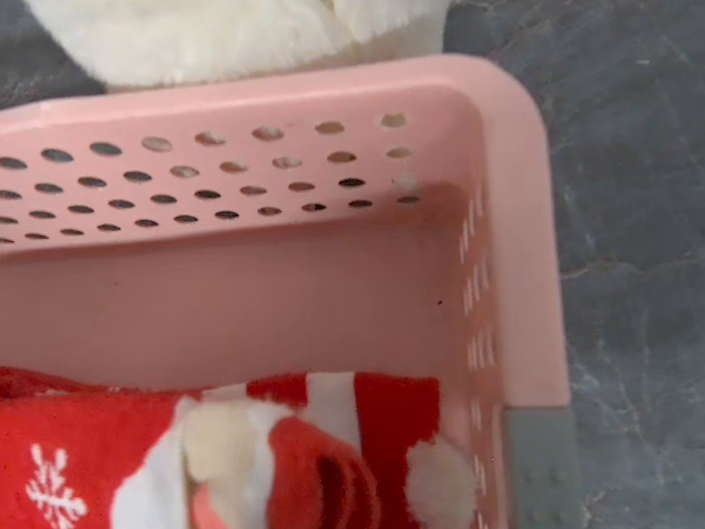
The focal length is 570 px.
Of the spot at pixel <607, 449> and the spot at pixel <404, 54>, the one farther from the camera is the spot at pixel <607, 449>.
In camera coordinates, the spot at pixel <571, 71> has a depth of 20 centimetres.
Along the camera's viewing axis, the spot at pixel <125, 217> is 18 centimetres out.
The spot at pixel <297, 307> sits 19 centimetres from the camera.
The estimated depth of the spot at pixel <354, 357> from the camera is 19 centimetres.
The scene depth at the spot at pixel <553, 45> is 20 centimetres.
